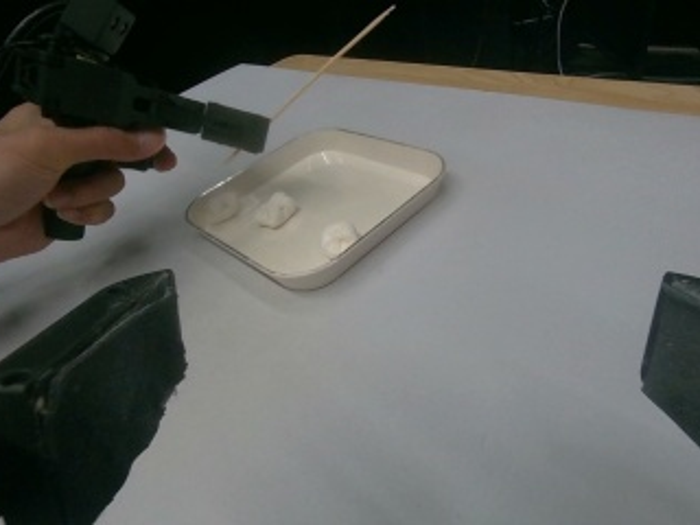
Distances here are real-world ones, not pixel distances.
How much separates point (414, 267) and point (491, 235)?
52 mm

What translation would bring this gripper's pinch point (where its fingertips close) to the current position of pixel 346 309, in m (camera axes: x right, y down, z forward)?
(-0.013, 0.020, 0.153)

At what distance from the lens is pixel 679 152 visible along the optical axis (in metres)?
0.309

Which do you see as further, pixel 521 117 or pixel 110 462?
pixel 521 117

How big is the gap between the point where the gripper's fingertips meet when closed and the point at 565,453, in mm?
119

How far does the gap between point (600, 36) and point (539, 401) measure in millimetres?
1761

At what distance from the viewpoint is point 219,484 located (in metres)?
0.202

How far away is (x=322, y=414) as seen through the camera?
0.217 metres

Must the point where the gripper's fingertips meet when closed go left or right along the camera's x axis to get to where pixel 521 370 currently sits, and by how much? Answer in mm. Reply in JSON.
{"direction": "right", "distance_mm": 66}

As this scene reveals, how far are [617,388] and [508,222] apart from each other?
0.126 m

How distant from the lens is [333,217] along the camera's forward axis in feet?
1.094

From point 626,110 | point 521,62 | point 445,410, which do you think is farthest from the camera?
point 521,62

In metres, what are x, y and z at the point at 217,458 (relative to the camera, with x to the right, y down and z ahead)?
(-0.059, 0.087, 0.212)

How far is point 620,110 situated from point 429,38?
1.275 meters

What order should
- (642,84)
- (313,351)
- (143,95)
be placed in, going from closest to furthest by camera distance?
(313,351)
(143,95)
(642,84)

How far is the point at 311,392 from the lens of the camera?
8.97 inches

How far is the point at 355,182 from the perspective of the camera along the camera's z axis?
14.30 inches

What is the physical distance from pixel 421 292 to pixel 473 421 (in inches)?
3.26

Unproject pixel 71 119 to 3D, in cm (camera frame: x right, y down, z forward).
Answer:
(-15.7, -8.1, 27.0)

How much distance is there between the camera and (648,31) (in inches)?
55.40

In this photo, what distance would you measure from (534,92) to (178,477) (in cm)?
44.8

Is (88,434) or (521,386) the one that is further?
(521,386)

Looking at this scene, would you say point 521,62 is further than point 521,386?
Yes

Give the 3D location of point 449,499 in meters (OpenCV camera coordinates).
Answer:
(0.037, 0.089, 0.177)

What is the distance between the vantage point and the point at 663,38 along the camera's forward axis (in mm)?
1541

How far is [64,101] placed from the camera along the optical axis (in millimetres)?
261

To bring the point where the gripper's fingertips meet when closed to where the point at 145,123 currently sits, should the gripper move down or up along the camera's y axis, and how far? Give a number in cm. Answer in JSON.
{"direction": "up", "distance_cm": 8.7}
